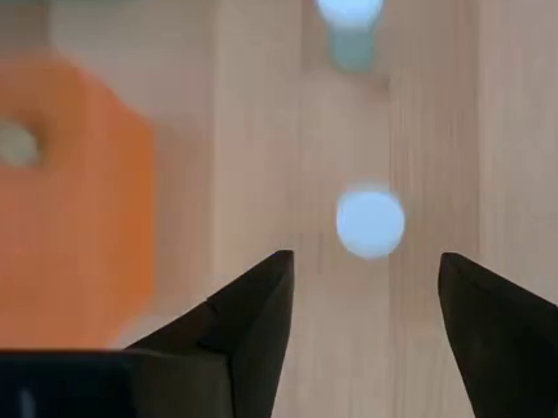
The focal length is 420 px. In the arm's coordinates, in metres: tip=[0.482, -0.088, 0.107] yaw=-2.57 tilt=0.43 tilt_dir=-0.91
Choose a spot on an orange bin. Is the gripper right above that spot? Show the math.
Orange bin: pixel (48, 223)
Where the gripper would land: (359, 253)
Error right in the image ~ -0.167 m
Error up in the image ~ 0.016 m
Image right, in the arm's axes = (cos(yaw), sin(yaw)) = (cos(-2.57), sin(-2.57)) = (-0.841, -0.541)
Image up, in the arm's axes = (-sin(yaw), cos(yaw)) = (0.541, -0.841)
Move = error right * image right + error up * image up = -0.167 * (-0.841, -0.541) + 0.016 * (0.541, -0.841) = (0.149, 0.077) m
New position = tip + move = (0.482, -0.088) + (0.149, 0.077) = (0.631, -0.011) m
Distance to move = sqrt(0.149**2 + 0.077**2) = 0.168 m
Lined up (within 0.02 m)? 0.168 >= 0.02, so no
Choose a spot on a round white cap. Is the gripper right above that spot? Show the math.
Round white cap: pixel (376, 237)
Where the gripper would land: (359, 253)
Error right in the image ~ 0.005 m
Error up in the image ~ 0.008 m
Image right, in the arm's axes = (cos(yaw), sin(yaw)) = (cos(-2.57), sin(-2.57)) = (-0.841, -0.541)
Image up, in the arm's axes = (-sin(yaw), cos(yaw)) = (0.541, -0.841)
Move = error right * image right + error up * image up = 0.005 * (-0.841, -0.541) + 0.008 * (0.541, -0.841) = (0.000, -0.009) m
New position = tip + move = (0.482, -0.088) + (0.000, -0.009) = (0.482, -0.097) m
Distance to move = sqrt(0.000**2 + (-0.009)**2) = 0.009 m
Lined up (within 0.02 m)? 0.009 < 0.02, so yes
